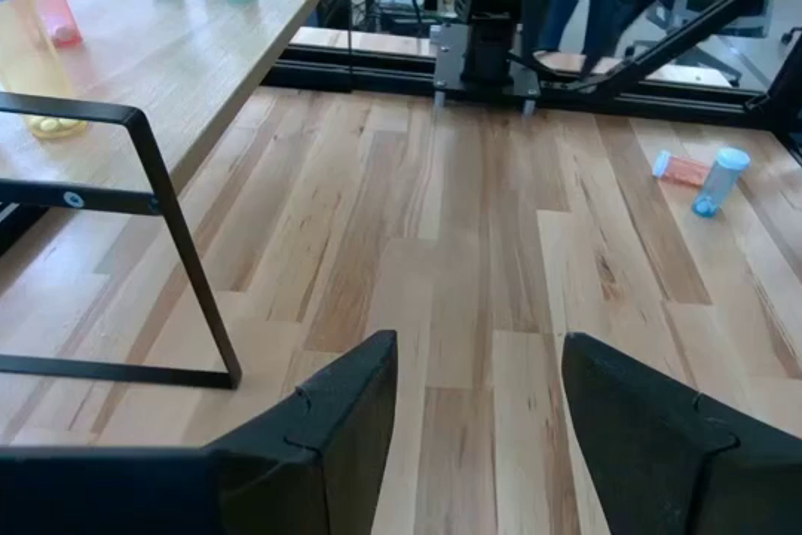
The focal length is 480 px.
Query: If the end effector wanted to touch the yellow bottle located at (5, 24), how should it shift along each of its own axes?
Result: left 0.180 m, up 0.082 m, forward 0.108 m
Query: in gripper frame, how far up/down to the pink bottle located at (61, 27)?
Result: up 0.093 m
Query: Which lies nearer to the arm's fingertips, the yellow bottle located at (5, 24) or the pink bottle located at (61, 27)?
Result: the yellow bottle
